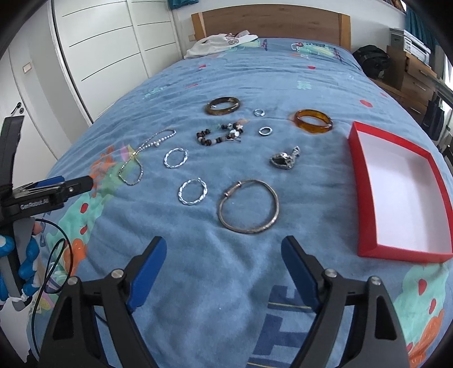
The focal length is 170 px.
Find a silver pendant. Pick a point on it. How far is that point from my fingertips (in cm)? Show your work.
Where the fingertips would meet: pixel (225, 238), depth: about 12.9 cm
Silver pendant: pixel (284, 159), depth: about 22.1 cm
Ahead = object depth - fingertip depth = 22.1 - 12.9 = 9.2 cm
Right of the fingertips: about 8.0 cm
Down from the fingertips: about -7.8 cm
Total distance = sqrt(ahead^2 + right^2 + down^2) = sqrt(9.2^2 + 8.0^2 + (-7.8)^2) = 14.5 cm
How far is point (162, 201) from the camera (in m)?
0.221
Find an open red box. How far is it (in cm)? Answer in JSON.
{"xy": [365, 192], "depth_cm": 14.7}
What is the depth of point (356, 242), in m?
0.139
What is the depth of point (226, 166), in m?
0.239
